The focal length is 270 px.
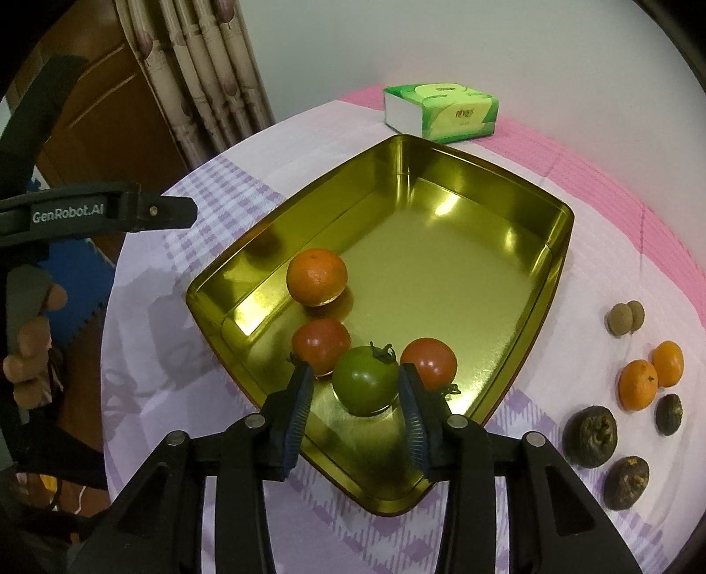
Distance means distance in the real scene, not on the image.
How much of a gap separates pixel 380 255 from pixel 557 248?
14.4cm

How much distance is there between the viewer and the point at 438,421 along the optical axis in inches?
3.08

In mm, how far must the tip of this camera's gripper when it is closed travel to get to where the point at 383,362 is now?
15

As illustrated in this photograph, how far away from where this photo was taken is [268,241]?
185mm

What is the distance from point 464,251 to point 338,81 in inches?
26.35

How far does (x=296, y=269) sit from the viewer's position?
168mm

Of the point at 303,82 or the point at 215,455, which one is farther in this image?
the point at 303,82

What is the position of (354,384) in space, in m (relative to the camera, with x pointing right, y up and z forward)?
(0.000, -0.039, 0.127)

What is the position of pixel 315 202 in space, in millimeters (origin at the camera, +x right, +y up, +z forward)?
(-30, 78, 200)

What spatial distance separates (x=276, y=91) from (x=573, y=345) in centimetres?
113.7

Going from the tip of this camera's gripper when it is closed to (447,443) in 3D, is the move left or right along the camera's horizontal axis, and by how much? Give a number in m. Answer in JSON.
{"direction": "right", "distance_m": 0.027}

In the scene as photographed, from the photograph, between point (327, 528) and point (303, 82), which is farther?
point (303, 82)

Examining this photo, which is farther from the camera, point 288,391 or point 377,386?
point 377,386

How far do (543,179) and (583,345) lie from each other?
210 millimetres

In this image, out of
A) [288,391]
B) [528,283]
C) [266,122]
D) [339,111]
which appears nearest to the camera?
[288,391]

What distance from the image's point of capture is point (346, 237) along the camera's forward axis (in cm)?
21.5

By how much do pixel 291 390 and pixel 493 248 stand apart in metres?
0.18

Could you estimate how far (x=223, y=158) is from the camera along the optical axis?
353 mm

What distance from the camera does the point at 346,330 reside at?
0.16 meters

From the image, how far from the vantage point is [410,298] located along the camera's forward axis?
18.1 cm

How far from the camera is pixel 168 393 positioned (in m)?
0.17

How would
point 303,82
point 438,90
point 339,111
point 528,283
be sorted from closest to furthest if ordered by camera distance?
1. point 528,283
2. point 438,90
3. point 339,111
4. point 303,82

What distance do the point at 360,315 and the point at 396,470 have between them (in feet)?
0.33

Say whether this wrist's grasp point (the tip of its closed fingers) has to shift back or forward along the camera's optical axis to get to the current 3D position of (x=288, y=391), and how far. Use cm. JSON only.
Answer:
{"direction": "back", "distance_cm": 3.4}

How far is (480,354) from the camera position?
0.15 meters

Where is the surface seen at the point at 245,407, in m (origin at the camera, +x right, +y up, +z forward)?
(-0.070, -0.067, 0.157)

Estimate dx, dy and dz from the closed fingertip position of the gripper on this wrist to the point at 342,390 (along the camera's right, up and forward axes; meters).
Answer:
(-0.007, -0.006, 0.001)
